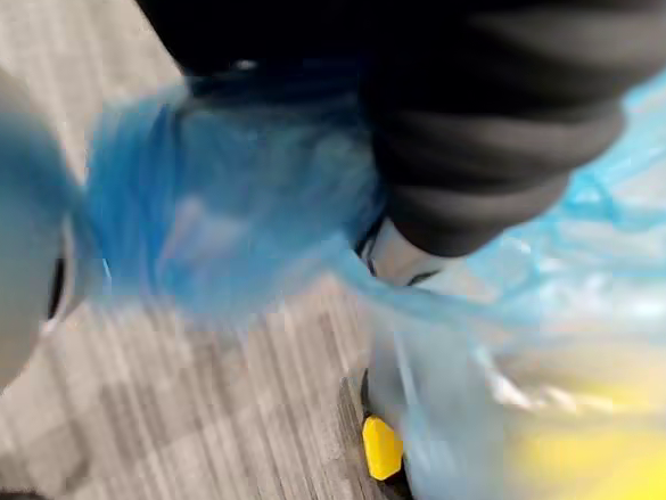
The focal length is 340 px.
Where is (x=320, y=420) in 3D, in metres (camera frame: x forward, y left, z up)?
(0.659, 0.024, -0.330)

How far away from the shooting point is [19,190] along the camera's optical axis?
0.400ft

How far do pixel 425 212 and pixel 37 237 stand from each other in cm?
13.7

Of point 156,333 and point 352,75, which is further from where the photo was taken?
point 156,333

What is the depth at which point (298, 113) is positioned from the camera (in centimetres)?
7.3

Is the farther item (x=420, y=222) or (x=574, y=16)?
(x=420, y=222)

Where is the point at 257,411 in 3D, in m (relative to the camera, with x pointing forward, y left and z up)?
(0.600, 0.132, -0.284)

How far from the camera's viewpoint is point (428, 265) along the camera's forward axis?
0.078 meters

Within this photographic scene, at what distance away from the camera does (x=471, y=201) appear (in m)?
0.057

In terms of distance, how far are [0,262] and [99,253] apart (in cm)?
3.4

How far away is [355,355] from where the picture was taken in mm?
707

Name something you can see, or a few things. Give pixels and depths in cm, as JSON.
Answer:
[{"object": "blue bag", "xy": [218, 228], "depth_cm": 9.8}]

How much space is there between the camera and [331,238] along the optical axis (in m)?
0.089

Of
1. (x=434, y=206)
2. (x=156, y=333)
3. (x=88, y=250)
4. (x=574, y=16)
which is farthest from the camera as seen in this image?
(x=156, y=333)

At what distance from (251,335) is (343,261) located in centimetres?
54.8

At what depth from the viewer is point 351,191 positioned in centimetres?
8.1

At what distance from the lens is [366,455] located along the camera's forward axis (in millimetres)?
705
